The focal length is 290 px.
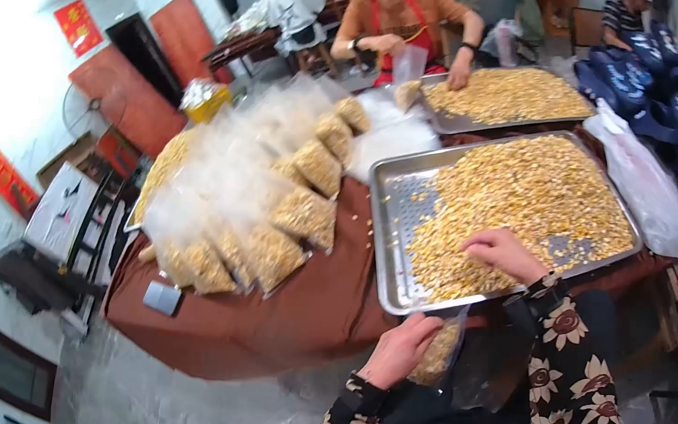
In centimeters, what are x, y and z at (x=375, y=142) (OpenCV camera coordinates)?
(10.9, -21.0, 84.8)

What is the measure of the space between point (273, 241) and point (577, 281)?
63.6 centimetres

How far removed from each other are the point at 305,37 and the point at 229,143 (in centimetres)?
238.8

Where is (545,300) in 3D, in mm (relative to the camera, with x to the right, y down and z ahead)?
(280, 119, 304)

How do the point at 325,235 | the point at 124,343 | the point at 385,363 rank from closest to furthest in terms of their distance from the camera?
the point at 385,363 < the point at 325,235 < the point at 124,343

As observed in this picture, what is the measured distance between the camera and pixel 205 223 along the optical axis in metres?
0.641

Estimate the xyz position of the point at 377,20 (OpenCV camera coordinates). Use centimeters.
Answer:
(15.0, -75.8, 95.5)

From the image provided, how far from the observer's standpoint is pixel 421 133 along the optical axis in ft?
2.656

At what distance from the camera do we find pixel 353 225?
66.5 cm

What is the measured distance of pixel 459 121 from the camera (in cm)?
78.4

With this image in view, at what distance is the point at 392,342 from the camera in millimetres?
362

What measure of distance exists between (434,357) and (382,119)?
746mm

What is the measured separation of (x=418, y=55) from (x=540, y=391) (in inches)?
35.74

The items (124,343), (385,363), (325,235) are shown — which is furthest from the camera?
(124,343)

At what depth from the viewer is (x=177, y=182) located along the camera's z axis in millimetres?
688

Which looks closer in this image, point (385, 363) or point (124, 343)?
point (385, 363)

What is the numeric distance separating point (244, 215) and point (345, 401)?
0.451 meters

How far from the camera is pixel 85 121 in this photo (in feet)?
6.506

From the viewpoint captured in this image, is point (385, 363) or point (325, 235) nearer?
point (385, 363)

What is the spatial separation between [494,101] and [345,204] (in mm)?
614

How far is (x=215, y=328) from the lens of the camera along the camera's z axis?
1.907 feet

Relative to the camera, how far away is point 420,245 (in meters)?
0.563
